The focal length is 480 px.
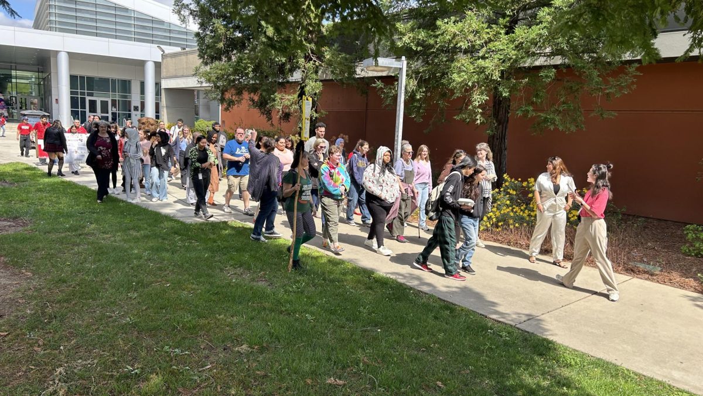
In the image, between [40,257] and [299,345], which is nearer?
[299,345]

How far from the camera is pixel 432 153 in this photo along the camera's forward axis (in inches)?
648

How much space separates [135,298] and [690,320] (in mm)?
6316

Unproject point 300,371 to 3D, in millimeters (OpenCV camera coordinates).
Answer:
(-419, 1412, 3961)

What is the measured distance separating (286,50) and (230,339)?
321 centimetres

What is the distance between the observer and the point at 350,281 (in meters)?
6.31

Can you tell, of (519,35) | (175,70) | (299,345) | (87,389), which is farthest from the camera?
(175,70)

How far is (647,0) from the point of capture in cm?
434

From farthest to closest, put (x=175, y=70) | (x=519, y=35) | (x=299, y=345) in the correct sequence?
1. (x=175, y=70)
2. (x=519, y=35)
3. (x=299, y=345)

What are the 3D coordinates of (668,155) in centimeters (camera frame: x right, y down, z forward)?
(740, -99, 1133)

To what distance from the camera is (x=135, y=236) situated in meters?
7.80

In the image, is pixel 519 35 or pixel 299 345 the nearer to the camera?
pixel 299 345

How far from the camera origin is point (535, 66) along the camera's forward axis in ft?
37.5

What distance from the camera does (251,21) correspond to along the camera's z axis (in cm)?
492

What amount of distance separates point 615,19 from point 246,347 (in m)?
4.55

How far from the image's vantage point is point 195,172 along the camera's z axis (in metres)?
9.57

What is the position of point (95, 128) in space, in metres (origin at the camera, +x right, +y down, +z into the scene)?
(-5.49, -1.50, 10.41)

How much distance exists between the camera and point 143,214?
9.52m

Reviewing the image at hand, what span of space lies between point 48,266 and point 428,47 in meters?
8.68

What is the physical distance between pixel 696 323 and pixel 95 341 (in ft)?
20.8

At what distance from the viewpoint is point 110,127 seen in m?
11.5

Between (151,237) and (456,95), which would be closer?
(151,237)

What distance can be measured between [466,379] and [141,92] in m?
47.0
